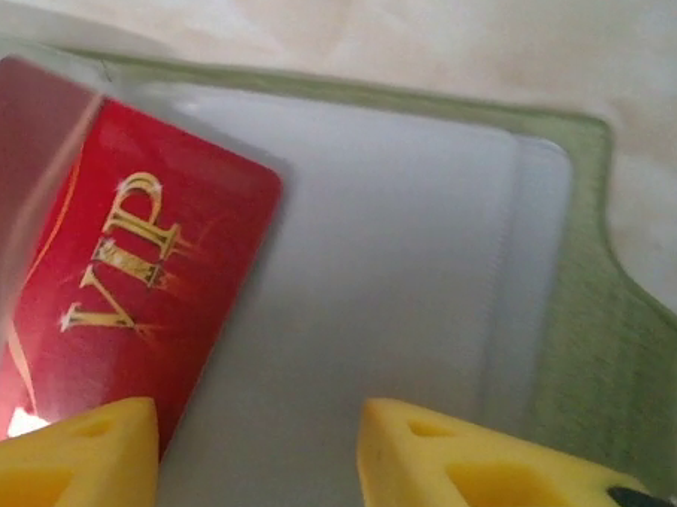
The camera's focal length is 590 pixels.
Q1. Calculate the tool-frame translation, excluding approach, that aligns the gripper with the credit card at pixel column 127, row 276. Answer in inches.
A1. Left: 0.9 inches / up: 0.8 inches.

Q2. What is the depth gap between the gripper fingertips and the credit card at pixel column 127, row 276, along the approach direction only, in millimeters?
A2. 13 millimeters.

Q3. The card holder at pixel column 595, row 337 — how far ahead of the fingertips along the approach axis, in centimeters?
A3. 0.7 centimeters.

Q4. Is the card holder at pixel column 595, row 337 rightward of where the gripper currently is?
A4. Yes.

